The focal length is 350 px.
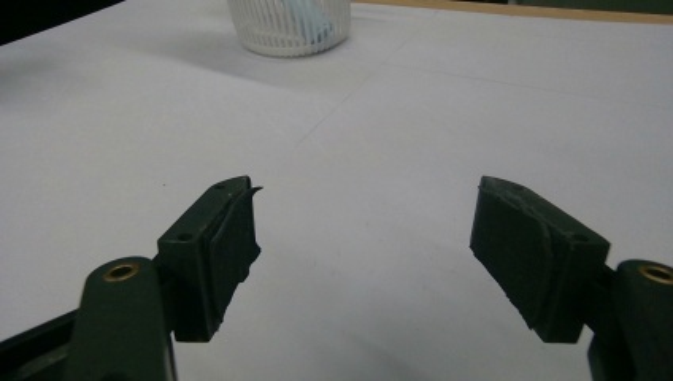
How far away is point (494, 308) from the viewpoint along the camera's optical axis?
0.145 meters

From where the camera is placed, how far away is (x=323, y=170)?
0.711ft

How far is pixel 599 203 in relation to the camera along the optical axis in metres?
0.179

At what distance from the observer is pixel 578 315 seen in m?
0.073

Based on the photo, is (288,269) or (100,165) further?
(100,165)

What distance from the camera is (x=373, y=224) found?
182mm

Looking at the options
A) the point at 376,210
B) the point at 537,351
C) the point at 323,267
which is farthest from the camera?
the point at 376,210

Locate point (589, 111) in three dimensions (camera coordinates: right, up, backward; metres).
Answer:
(0.175, 0.054, -0.236)

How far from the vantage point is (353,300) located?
0.153 m

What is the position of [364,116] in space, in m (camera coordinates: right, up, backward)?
(0.021, 0.054, -0.255)

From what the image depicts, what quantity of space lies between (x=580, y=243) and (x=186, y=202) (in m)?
0.196

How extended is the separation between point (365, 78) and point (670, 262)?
22.9 centimetres

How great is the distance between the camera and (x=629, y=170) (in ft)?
0.637

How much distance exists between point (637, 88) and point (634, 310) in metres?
0.276

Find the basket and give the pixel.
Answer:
(289, 24)

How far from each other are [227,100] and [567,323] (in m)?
0.280

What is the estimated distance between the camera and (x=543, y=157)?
20.7cm

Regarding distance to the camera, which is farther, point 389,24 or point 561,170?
point 389,24
